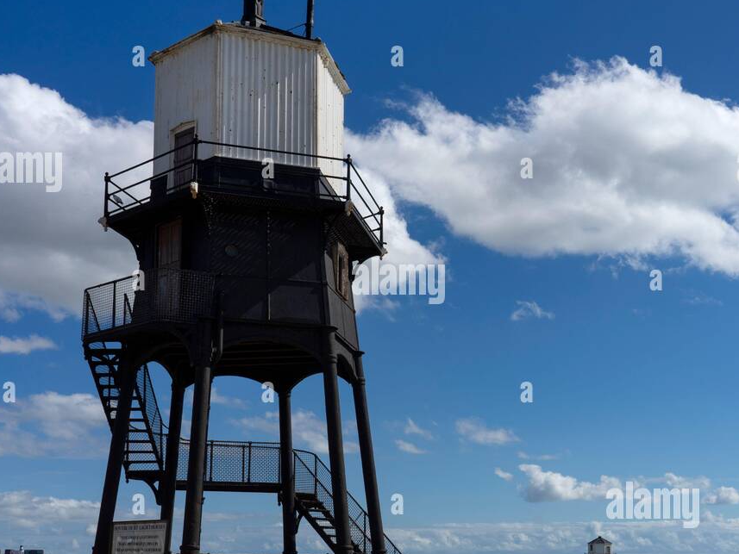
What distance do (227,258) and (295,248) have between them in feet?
5.73

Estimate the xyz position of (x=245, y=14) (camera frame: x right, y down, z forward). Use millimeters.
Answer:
(-3239, -6864, 27530)

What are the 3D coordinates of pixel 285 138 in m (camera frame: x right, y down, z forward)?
(-2.09, -3.47, 26.21)

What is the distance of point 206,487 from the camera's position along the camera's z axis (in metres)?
27.5

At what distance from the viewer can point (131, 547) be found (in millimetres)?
23558

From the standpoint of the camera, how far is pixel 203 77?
26.1 metres

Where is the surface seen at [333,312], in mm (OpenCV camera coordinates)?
(-900, 881, 25818)

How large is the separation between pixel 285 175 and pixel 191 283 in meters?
3.65

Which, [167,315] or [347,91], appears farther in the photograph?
[347,91]

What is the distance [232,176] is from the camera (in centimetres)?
2548

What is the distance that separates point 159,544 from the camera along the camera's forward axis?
23.2 metres

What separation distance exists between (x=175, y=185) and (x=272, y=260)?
3.06 m

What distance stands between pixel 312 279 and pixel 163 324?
12.6 feet

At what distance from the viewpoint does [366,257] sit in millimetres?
28876

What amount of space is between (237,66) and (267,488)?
11.3 m

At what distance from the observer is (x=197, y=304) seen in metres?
24.4

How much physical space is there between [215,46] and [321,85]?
287 cm

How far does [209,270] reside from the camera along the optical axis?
24975mm

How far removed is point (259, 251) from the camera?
25.6m
